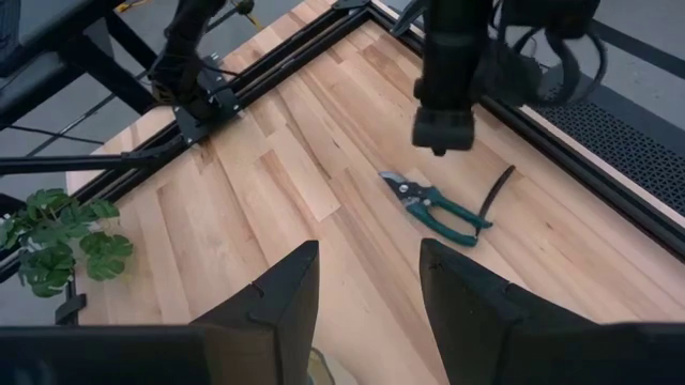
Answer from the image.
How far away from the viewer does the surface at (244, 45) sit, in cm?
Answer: Looks like 75.7 cm.
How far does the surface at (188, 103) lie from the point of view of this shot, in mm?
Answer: I'd say 616 mm.
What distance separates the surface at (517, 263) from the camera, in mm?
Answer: Its depth is about 396 mm.
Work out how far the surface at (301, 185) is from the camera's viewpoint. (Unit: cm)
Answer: 54.5 cm.
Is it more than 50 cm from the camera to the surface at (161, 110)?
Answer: yes
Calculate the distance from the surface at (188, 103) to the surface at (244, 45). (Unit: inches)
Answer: I'd say 8.9 in.
